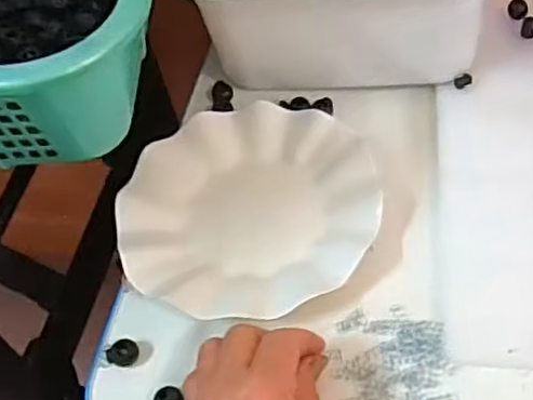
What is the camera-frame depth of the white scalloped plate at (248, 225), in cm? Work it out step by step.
Opposite edges: (115, 211), (382, 211)
Physical size across the line of sight ≈ 19.2 cm
Apparent size = 382 − 115 = 267 px
Focal length ≈ 680 px
Distance from the camera = focal length × physical size ÷ apparent size = 680 × 19.2 ÷ 267 = 48.9 cm
